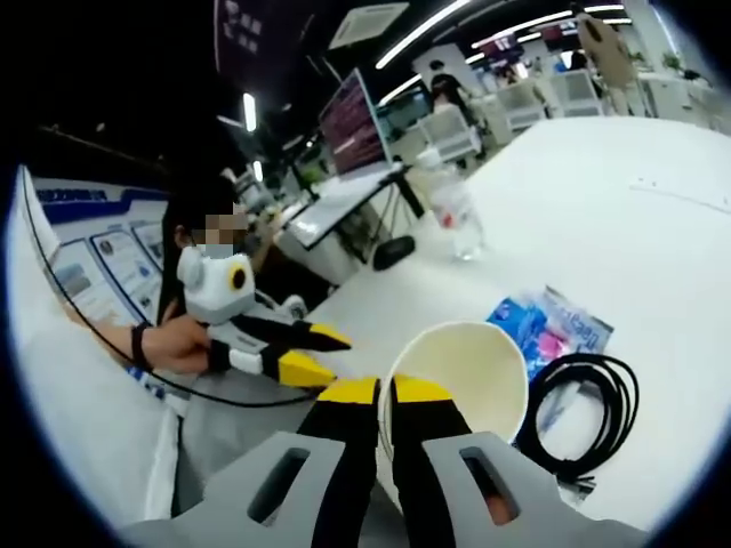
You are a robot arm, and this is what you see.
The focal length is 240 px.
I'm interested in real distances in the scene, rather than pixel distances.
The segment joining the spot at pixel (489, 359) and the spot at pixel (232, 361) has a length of 20.4 centimeters.
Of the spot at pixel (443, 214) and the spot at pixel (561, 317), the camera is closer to the spot at pixel (561, 317).
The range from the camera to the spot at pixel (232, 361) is 17.9 centimeters.
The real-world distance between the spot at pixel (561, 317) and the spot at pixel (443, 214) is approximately 20.6 centimeters.
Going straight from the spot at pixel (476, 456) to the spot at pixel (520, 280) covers 27.6 centimeters.
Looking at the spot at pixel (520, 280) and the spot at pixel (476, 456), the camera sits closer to the spot at pixel (476, 456).
